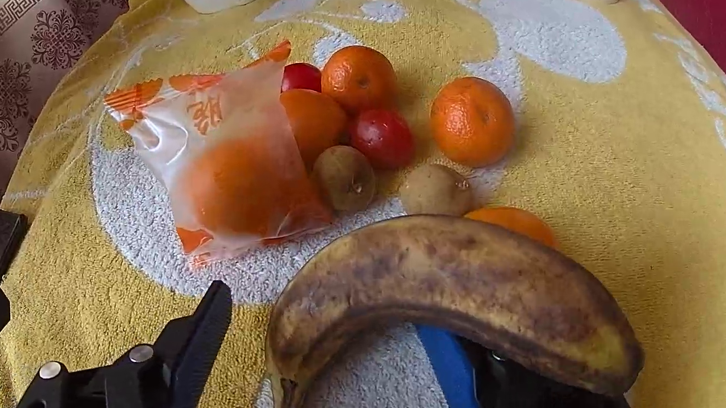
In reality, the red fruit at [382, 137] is 1 inch wide.
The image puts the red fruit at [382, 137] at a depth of 5 inches.
